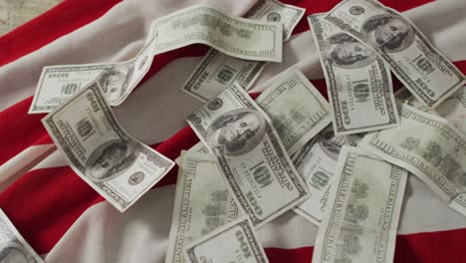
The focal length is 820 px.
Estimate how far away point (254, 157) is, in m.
0.886
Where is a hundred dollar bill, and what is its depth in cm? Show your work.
Position in the image: (249, 154)
Endpoints: (214, 98), (283, 212)
Apparent span = sqrt((283 - 214)**2 + (212 - 98)**2) = 133 px
Real span ~ 14.5 cm
Depth = focal length * real span / apparent span = 820 * 14.5 / 133 = 89.4 cm
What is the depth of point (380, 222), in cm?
85.1
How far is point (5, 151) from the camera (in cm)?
91.3
